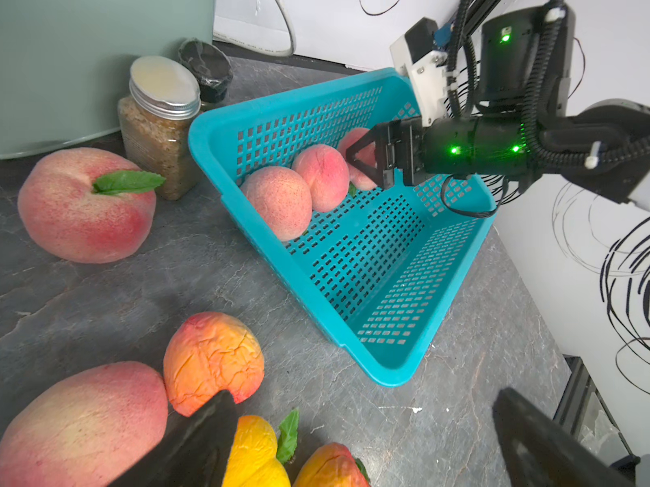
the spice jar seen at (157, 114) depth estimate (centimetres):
19.7
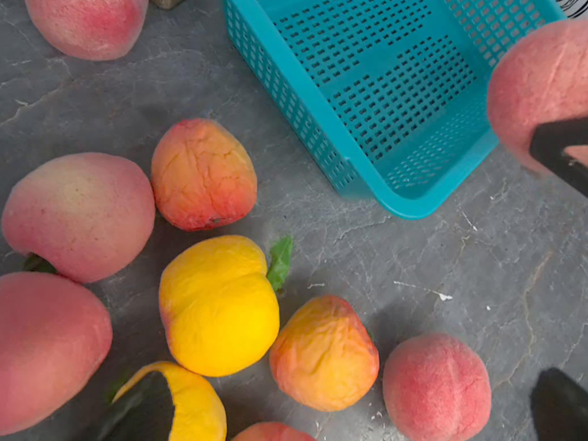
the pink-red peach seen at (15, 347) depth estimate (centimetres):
17.6
